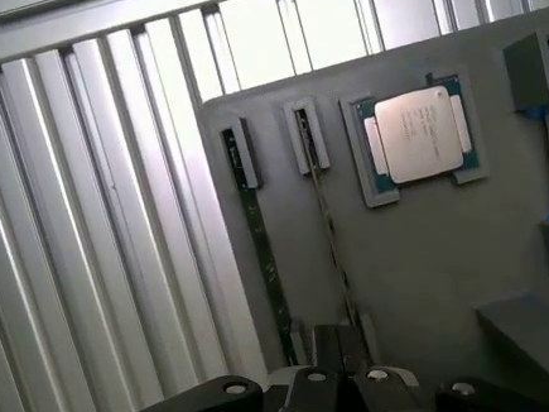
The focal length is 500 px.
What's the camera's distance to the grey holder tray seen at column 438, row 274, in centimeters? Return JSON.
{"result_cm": 26.2}

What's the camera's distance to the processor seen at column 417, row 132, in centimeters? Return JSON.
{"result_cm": 24.3}

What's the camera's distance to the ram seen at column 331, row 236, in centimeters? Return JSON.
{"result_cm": 26.1}

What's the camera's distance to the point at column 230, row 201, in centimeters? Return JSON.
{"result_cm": 26.7}

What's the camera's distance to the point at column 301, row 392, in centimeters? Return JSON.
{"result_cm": 10.7}

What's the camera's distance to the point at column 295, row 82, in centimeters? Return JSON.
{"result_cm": 25.9}

